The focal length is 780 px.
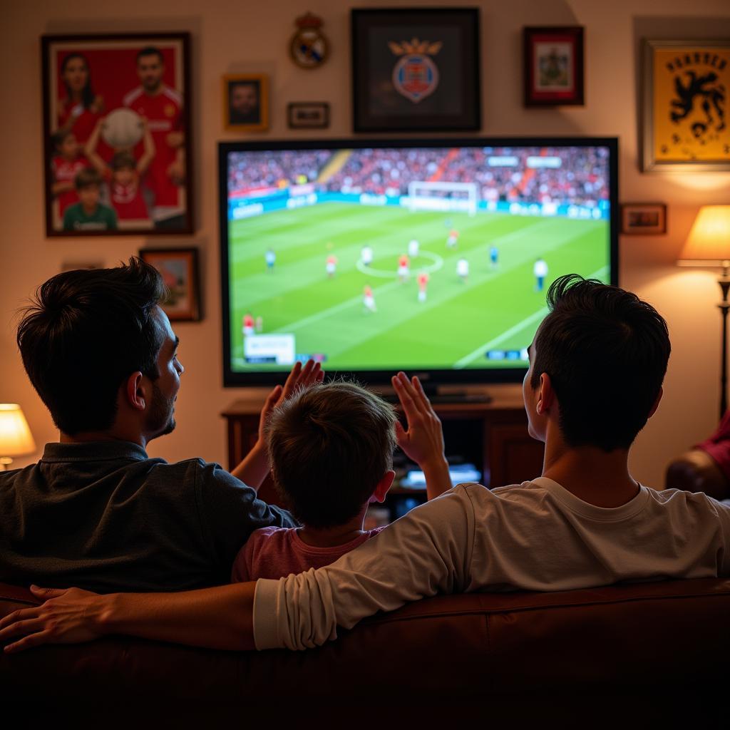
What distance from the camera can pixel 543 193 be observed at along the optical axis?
3.88m

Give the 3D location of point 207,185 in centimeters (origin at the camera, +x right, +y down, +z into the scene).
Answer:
(-81, -93, 403)

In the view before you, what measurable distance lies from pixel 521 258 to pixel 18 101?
2705 mm

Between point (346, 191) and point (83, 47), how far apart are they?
154 centimetres

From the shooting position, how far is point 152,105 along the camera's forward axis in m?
3.98

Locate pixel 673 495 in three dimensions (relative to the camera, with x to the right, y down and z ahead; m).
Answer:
(0.45, 0.19, 1.14)

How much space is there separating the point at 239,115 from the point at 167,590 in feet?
10.8

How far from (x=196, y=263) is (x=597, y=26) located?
7.84ft

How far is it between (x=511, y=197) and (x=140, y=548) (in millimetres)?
3175

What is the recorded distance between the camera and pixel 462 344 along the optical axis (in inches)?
155

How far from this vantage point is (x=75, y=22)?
3980mm

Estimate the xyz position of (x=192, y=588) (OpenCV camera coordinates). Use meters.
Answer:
(-0.25, 0.33, 1.13)

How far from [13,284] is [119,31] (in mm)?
1411

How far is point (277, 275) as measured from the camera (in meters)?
3.91

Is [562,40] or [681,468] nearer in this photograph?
[681,468]

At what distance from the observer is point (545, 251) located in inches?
154

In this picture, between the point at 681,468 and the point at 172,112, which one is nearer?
the point at 681,468

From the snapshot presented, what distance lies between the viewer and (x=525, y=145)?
3.82 metres

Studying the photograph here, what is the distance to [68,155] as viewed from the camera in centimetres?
400

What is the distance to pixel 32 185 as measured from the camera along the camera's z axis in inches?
160
